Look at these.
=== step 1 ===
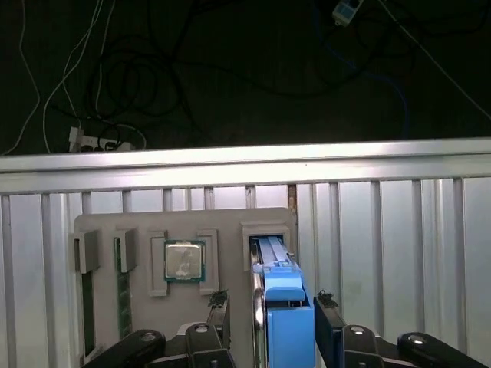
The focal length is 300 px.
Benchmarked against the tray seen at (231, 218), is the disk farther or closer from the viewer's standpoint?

Closer

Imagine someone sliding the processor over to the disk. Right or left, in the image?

Right

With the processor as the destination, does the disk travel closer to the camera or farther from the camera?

Farther

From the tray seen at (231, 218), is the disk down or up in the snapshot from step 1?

Down

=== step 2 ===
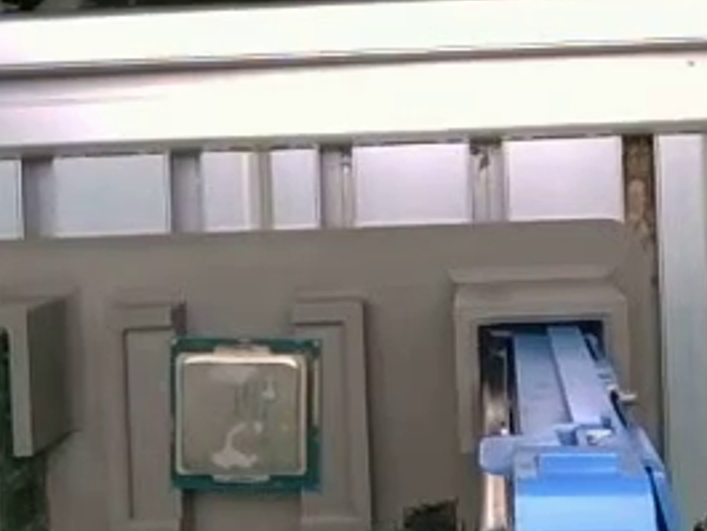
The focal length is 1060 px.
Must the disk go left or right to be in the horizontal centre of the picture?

Left

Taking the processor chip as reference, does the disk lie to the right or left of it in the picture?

Right

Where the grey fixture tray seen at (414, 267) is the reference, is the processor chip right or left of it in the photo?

Left

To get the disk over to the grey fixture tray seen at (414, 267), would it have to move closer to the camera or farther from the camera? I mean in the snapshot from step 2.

Farther

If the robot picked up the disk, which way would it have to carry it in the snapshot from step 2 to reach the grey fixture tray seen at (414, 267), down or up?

Up

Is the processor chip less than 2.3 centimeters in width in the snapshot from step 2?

No

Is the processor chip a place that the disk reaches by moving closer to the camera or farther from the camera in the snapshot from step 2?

Farther

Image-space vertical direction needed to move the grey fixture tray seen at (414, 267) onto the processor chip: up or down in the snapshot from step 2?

Down

